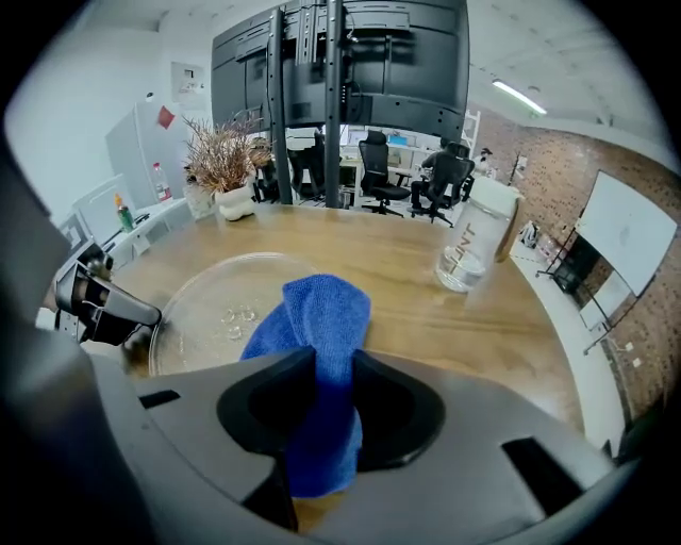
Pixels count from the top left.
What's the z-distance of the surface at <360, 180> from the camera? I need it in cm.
The depth is 197.5 cm.
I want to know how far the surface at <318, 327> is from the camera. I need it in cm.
Roughly 10.3 cm from the viewpoint.
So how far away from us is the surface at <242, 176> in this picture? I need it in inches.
13.2 in or so.
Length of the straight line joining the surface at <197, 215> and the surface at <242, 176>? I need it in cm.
Best guess: 22.4 cm.
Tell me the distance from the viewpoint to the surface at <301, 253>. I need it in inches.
Roughly 11.0 in from the viewpoint.
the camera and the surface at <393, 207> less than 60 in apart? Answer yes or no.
no
